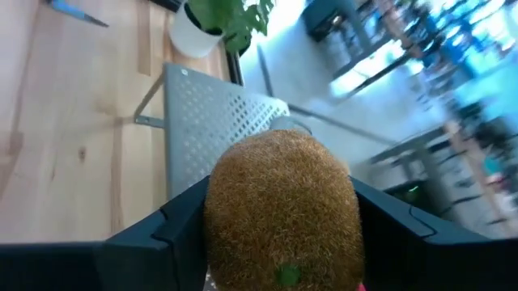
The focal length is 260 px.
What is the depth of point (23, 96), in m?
0.329
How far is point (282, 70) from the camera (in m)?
2.455
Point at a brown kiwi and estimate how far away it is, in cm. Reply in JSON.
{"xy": [282, 207], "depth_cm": 7.2}
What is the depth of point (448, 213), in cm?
209.2
